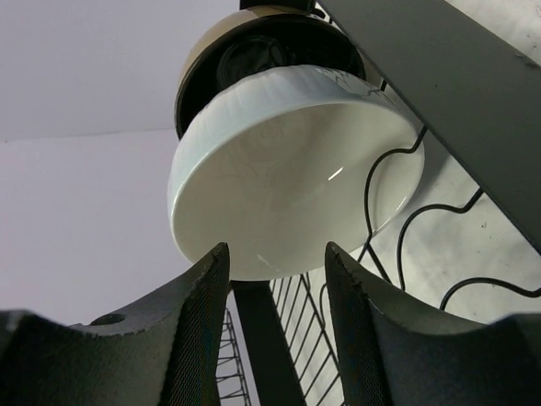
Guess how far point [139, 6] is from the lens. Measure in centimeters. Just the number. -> 40.1
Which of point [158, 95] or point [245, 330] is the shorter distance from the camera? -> point [245, 330]
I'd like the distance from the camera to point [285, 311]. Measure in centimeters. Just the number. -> 44.0
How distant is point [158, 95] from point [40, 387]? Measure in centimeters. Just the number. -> 60.4
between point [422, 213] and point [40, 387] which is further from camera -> point [422, 213]
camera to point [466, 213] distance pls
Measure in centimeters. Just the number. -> 15.5
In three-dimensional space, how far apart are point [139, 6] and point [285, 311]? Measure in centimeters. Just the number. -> 38.8
